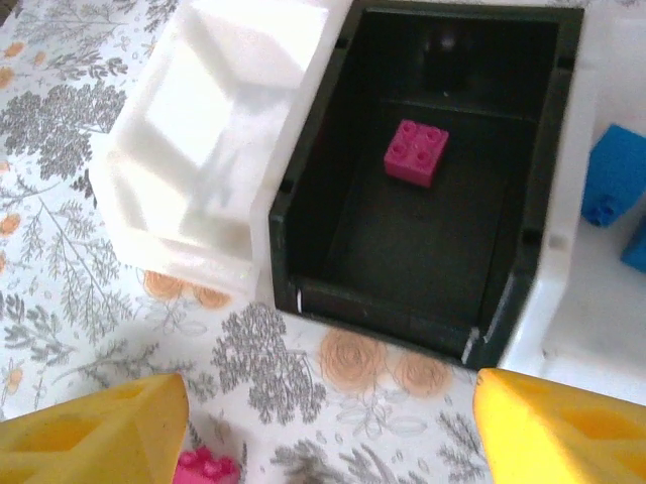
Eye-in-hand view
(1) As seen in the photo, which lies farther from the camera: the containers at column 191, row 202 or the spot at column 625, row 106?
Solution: My answer is the containers at column 191, row 202.
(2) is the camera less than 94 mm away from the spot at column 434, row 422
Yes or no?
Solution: no
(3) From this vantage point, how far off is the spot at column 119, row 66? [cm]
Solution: Roughly 37.7 cm.
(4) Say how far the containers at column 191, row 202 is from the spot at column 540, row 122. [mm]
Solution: About 236 mm.
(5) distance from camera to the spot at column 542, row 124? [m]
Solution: Around 0.175 m.
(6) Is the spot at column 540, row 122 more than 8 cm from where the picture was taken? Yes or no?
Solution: yes
